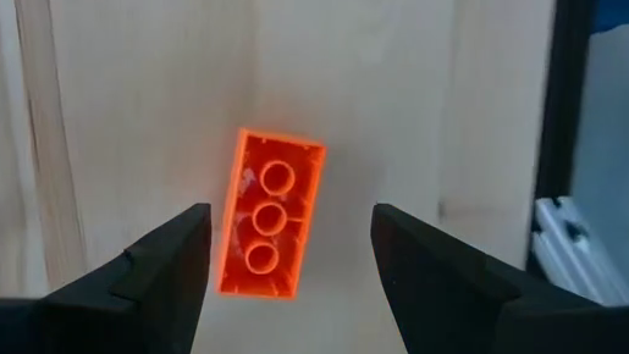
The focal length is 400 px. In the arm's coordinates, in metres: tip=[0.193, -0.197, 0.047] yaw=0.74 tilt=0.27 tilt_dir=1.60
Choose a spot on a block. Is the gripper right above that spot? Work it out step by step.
Block: pixel (270, 215)
Going straight down, the gripper lands at: (270, 189)
Gap right in the image ≈ 0.000 m
Gap up in the image ≈ -0.010 m
Image right, in the arm's axes = (cos(yaw), sin(yaw)) = (cos(0.74), sin(0.74)) = (0.738, 0.674)
Image up, in the arm's axes = (-sin(yaw), cos(yaw)) = (-0.674, 0.738)
Move = gap right × image right + gap up × image up = 0.000 × (0.738, 0.674) + (-0.010) × (-0.674, 0.738) = (0.007, -0.007) m
New position = tip + move = (0.193, -0.197) + (0.007, -0.007) = (0.200, -0.204) m
Length of the move = √(0.007² + (-0.007)²) = 0.010 m
Lined up (within 0.02 m)? 0.010 < 0.02, so yes
